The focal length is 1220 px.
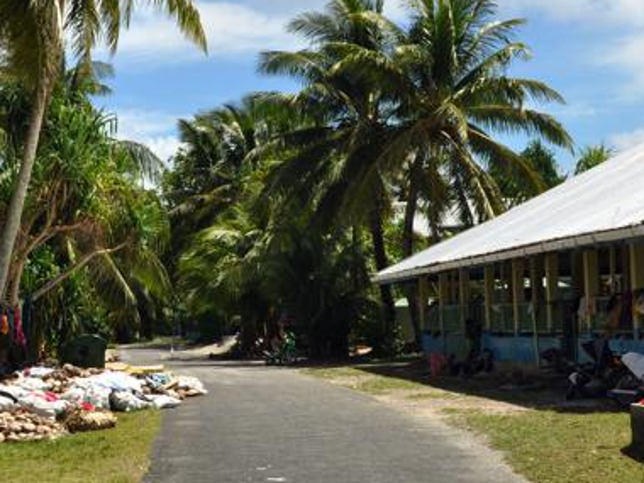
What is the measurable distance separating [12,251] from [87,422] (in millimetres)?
9248

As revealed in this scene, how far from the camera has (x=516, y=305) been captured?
27466 mm

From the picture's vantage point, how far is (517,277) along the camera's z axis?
89.5ft

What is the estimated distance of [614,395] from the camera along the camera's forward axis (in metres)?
18.2

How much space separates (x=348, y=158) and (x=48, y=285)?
449 inches

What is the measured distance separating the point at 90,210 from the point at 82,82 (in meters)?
4.96

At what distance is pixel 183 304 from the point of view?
5391 cm

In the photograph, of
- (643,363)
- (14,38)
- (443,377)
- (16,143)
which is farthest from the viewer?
(16,143)

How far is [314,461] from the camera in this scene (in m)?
14.0

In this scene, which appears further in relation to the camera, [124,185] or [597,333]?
[124,185]

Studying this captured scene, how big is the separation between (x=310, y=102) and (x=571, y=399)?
21.0 metres

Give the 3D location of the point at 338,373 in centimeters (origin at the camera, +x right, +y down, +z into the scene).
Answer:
(43, 360, 3294)

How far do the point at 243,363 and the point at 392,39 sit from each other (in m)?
12.3

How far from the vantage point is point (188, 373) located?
1320 inches

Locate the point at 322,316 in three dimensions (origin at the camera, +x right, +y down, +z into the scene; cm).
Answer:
(1, 250, 4058)

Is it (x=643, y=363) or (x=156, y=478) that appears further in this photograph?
(x=643, y=363)

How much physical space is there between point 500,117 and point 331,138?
5705 millimetres

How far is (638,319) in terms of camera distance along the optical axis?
20433 mm

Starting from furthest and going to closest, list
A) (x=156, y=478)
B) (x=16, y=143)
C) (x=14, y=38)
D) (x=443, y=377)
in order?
(x=16, y=143) > (x=443, y=377) > (x=14, y=38) > (x=156, y=478)

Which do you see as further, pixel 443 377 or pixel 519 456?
pixel 443 377

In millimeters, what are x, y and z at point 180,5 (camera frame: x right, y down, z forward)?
(-2894, -4786, 24947)

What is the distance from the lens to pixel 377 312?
138 feet

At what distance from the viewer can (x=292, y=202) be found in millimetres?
39787
